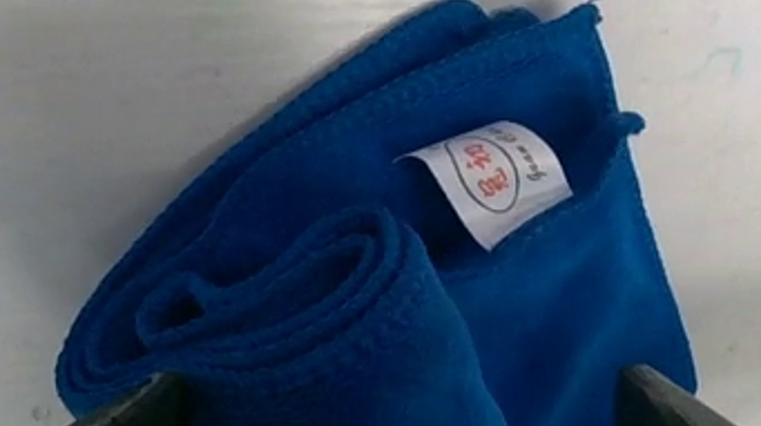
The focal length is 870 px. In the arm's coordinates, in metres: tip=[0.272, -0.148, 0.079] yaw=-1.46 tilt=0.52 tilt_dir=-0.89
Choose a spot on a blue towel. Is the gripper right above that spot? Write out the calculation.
Blue towel: at (400, 382)
Where the gripper would land: (403, 378)
Gap right in the picture ≈ -0.004 m
Gap up in the picture ≈ 0.008 m
Picture right, in the arm's axes = (cos(yaw), sin(yaw)) = (cos(-1.46), sin(-1.46)) = (0.111, -0.994)
Picture up, in the arm's axes = (-sin(yaw), cos(yaw)) = (0.994, 0.111)
Move = gap right · picture right + gap up · picture up = -0.004 · (0.111, -0.994) + 0.008 · (0.994, 0.111) = (0.008, 0.005) m
Goal = tip + move = (0.272, -0.148) + (0.008, 0.005) = (0.280, -0.143) m
Distance to move = √(0.008² + 0.005²) = 0.009 m
Lined up (within 0.02 m)? 0.009 < 0.02, so yes
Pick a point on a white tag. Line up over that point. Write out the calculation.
White tag: at (498, 172)
Where the gripper would land: (403, 378)
Gap right in the picture ≈ 0.040 m
Gap up in the picture ≈ 0.012 m
Picture right, in the arm's axes = (cos(yaw), sin(yaw)) = (cos(-1.46), sin(-1.46)) = (0.111, -0.994)
Picture up, in the arm's axes = (-sin(yaw), cos(yaw)) = (0.994, 0.111)
Move = gap right · picture right + gap up · picture up = 0.040 · (0.111, -0.994) + 0.012 · (0.994, 0.111) = (0.016, -0.038) m
Goal = tip + move = (0.272, -0.148) + (0.016, -0.038) = (0.288, -0.186) m
Distance to move = √(0.016² + (-0.038)²) = 0.041 m
Already lined up (within 0.02 m)? 0.041 ≥ 0.02, so no
